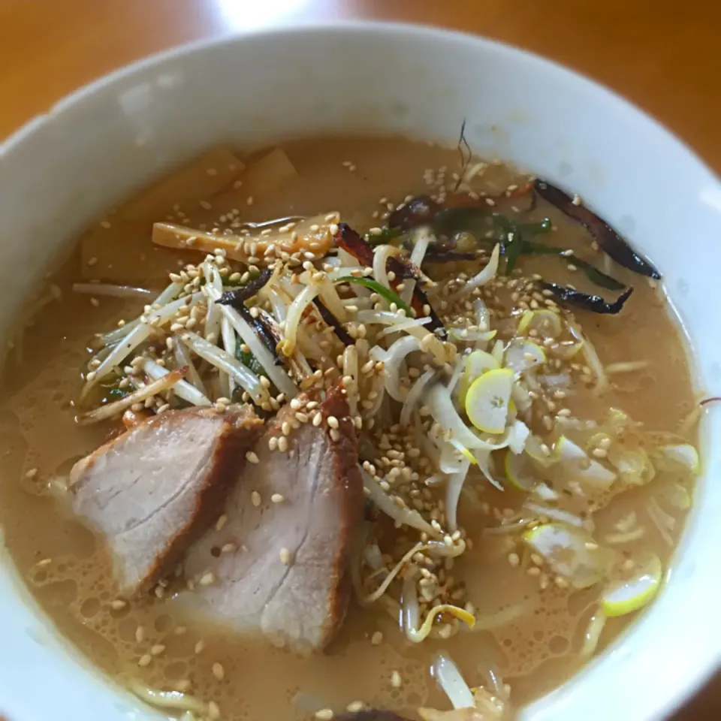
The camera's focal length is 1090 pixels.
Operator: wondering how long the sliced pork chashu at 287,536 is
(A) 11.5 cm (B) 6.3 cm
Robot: (B)
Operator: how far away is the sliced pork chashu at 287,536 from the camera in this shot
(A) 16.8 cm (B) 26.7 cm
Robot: (B)
